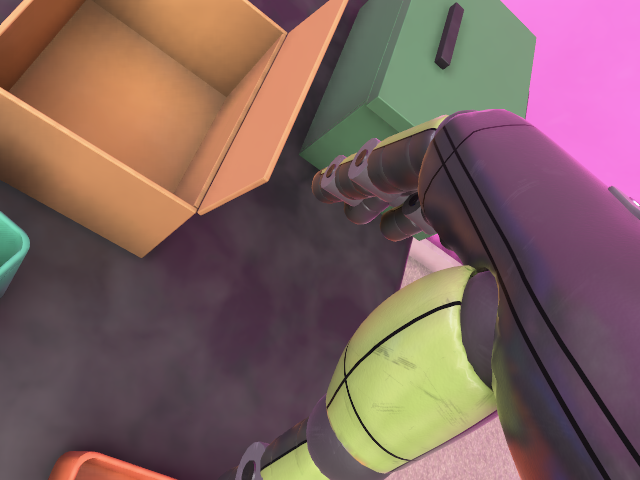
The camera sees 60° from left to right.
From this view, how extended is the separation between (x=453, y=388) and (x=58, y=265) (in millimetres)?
290

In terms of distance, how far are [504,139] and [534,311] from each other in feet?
0.158

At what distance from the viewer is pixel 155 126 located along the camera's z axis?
38.5cm

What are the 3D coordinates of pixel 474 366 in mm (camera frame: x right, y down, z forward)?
(27, 22, 96)

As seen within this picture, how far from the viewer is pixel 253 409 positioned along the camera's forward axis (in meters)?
0.369

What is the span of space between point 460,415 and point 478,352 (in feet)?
0.044

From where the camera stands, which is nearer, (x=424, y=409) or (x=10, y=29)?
(x=424, y=409)

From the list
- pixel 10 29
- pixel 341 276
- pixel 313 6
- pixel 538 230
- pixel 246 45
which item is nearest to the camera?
pixel 538 230

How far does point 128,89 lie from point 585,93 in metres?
0.911

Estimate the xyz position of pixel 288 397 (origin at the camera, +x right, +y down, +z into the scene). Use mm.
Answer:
(-22, 110, 387)

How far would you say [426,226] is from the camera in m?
0.219

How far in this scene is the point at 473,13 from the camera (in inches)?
18.75

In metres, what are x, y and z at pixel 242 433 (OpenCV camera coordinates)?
(-0.050, 0.125, 0.360)

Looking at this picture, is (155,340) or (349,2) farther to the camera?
(349,2)

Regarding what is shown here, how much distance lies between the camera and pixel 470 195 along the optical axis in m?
0.112

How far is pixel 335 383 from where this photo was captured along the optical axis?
117 mm

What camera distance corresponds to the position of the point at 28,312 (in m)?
0.310

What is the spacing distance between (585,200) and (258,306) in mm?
315

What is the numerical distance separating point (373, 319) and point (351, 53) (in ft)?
1.382

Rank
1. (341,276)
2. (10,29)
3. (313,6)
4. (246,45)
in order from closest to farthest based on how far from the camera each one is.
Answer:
(10,29) → (246,45) → (341,276) → (313,6)

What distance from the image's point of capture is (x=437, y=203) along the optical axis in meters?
0.122

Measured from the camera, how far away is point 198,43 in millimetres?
389

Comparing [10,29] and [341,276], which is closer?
[10,29]
